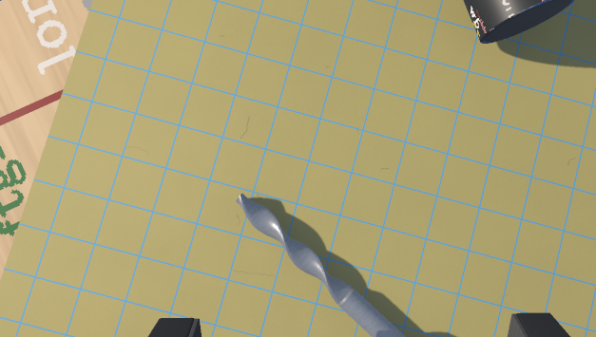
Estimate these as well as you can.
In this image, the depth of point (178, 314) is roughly 6.8 inches.
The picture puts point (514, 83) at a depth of 7.0 inches.
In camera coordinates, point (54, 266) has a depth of 6.9 inches.
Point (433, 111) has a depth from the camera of 7.0 inches.
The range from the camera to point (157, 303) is 6.8 inches.
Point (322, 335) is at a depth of 6.7 inches.
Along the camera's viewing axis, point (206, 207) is 6.9 inches out.
